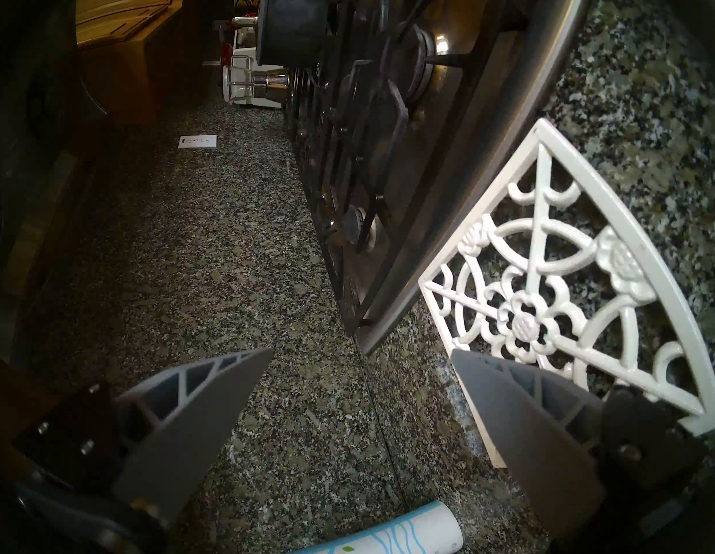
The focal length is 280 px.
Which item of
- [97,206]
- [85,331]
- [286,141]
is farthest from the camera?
[286,141]

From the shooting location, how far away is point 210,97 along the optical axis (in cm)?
98.9

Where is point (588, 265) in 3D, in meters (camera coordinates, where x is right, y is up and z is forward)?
(0.125, 0.006, 0.137)

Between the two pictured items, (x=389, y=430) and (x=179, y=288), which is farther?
(x=179, y=288)

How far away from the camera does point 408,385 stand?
0.352 m

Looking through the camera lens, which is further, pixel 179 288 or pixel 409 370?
pixel 179 288

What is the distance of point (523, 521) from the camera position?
18.4 centimetres

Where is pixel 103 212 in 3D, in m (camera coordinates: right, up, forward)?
(-0.598, 0.153, 0.569)

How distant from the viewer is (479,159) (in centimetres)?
20.2

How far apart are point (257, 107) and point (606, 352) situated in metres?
1.215

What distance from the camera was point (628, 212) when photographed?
4.11 inches

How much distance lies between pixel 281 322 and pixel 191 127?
2.518 ft

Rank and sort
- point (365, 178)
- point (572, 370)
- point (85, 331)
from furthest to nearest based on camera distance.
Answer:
point (85, 331)
point (365, 178)
point (572, 370)

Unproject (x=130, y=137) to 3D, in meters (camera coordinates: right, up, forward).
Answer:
(-0.708, 0.436, 0.748)

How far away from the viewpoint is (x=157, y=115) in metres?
0.845

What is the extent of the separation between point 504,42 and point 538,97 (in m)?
0.042

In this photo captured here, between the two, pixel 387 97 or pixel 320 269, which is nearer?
pixel 387 97

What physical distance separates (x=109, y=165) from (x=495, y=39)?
946mm

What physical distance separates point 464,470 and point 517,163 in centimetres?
28.0

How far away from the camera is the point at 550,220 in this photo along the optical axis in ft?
0.462

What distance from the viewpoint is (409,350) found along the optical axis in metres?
0.342

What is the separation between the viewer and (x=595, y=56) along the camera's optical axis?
0.109m

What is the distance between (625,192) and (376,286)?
0.254 meters
